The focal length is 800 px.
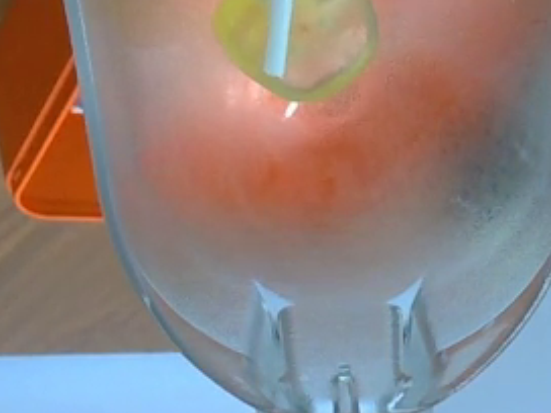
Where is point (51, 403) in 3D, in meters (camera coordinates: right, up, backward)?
(-0.201, -0.178, -0.720)

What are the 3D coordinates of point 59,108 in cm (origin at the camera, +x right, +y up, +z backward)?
(-7.2, 3.2, -28.2)

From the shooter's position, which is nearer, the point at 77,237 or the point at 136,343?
the point at 77,237

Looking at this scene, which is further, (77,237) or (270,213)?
(77,237)

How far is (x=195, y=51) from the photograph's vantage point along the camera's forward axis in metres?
0.11

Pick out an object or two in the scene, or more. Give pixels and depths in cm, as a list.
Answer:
- blocky yellow lollipop [298, 21]: 10.9 cm

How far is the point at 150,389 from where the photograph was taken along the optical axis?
802 millimetres

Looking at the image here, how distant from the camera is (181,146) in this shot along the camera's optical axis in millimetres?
112

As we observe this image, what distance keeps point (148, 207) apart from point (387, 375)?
0.134 ft

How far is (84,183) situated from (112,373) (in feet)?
1.53

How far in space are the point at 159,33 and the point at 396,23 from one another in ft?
0.10

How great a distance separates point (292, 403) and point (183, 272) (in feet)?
0.08

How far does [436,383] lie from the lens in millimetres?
110

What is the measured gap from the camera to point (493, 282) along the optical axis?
0.11 meters

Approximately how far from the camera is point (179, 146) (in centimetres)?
11.2

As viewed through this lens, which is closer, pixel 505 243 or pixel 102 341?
pixel 505 243

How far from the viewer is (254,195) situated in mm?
111

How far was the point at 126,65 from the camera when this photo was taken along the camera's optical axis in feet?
0.37
